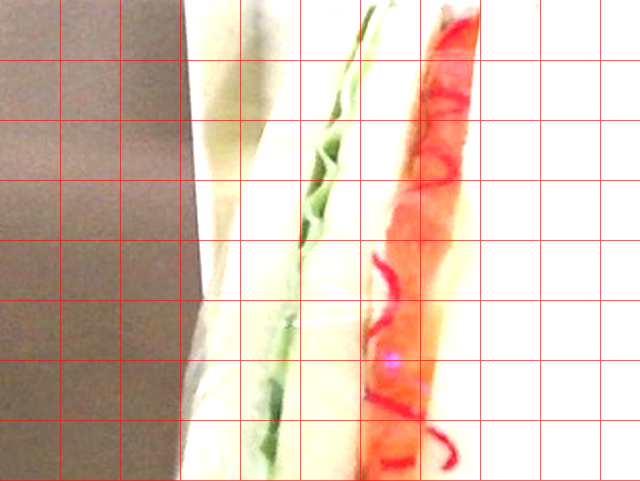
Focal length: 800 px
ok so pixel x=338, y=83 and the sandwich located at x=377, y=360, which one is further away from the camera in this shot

pixel x=338, y=83

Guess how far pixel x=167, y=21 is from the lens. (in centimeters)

18

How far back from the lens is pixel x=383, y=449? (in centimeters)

12

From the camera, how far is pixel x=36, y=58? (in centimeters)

19

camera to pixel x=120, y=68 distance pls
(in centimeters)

19

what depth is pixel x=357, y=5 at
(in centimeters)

16

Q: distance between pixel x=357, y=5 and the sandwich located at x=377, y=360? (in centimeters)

8

